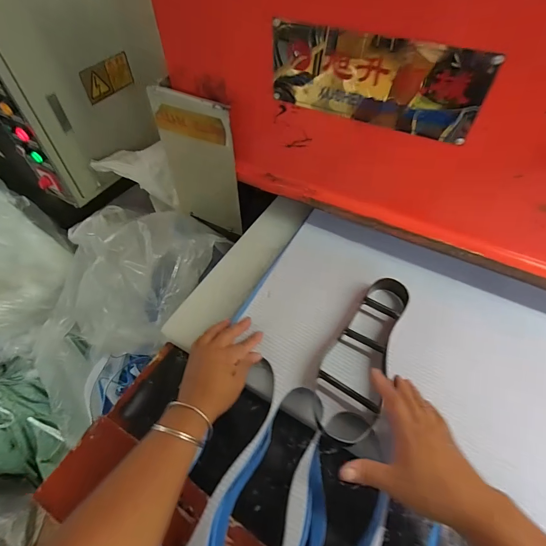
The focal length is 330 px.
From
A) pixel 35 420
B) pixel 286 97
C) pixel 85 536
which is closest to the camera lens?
pixel 85 536

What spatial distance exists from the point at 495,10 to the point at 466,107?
0.089 m

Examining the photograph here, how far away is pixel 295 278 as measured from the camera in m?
0.547

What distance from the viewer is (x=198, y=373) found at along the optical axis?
43.5 cm

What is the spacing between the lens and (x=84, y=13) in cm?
78.0

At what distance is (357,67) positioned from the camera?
0.416m

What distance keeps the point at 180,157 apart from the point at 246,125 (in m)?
0.178

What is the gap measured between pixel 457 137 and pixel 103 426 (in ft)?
1.980

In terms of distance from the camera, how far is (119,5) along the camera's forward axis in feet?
2.734

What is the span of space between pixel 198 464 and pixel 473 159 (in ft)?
1.748

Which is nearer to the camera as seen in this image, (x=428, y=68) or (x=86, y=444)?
(x=428, y=68)

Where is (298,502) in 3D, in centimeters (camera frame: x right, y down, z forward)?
(2.7, 24.4, 35.2)

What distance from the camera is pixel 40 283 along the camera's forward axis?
3.209 ft

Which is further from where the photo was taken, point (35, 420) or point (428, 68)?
point (35, 420)

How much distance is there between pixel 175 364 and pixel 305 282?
24.3 cm

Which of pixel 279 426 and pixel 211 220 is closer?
pixel 279 426

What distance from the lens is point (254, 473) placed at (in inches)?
16.63

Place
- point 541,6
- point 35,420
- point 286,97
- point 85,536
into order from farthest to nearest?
point 35,420 → point 286,97 → point 541,6 → point 85,536

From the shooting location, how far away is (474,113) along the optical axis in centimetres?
39.1

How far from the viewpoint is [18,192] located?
3.526 ft

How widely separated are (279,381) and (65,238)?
94.5cm

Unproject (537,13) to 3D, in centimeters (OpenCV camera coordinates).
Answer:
(25.3, -24.8, 31.6)

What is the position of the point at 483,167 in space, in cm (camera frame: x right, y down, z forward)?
(27.1, -13.6, 42.6)
